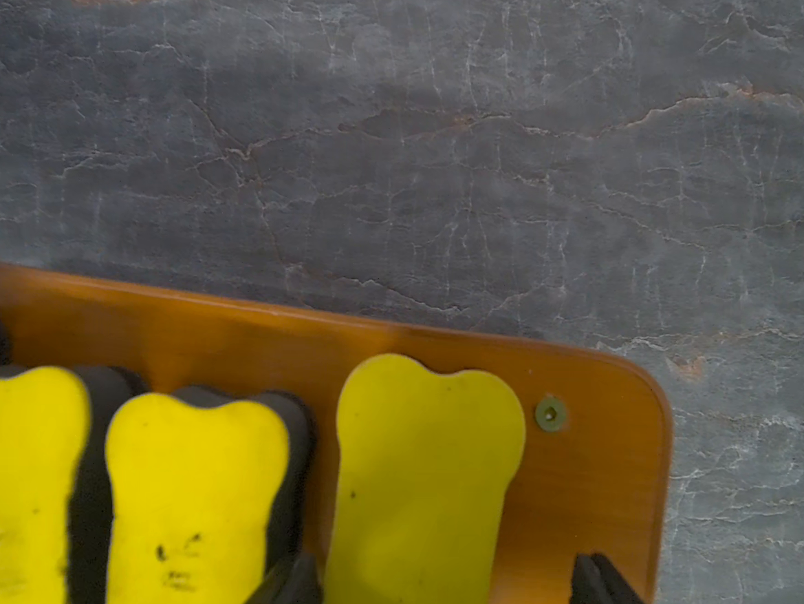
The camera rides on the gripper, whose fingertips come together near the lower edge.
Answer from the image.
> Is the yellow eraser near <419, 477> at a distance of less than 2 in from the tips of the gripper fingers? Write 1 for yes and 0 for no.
1
